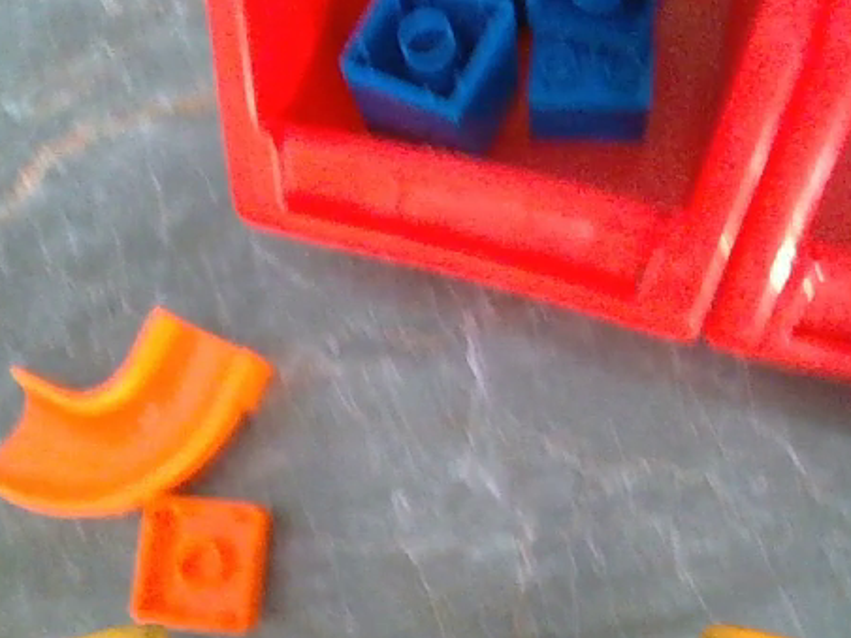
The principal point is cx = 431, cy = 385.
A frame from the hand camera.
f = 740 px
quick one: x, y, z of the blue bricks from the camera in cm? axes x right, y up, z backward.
(0.2, 8.4, -18.0)
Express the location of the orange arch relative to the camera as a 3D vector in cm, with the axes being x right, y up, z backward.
(-8.5, -1.0, -20.3)
